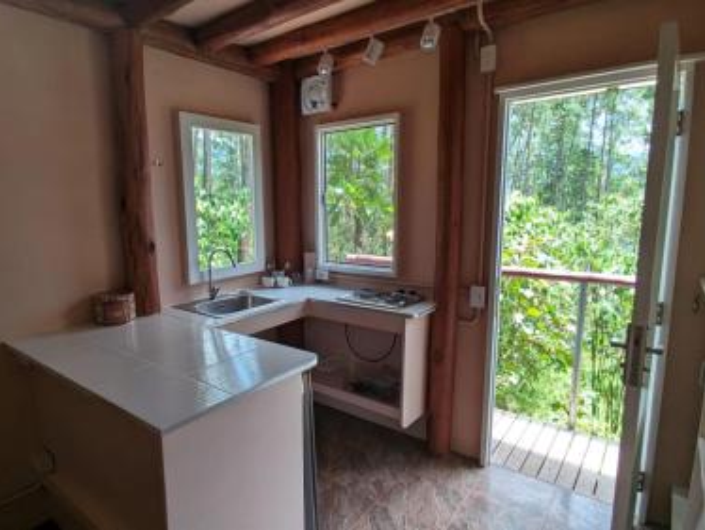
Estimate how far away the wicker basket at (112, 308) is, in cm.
223.4
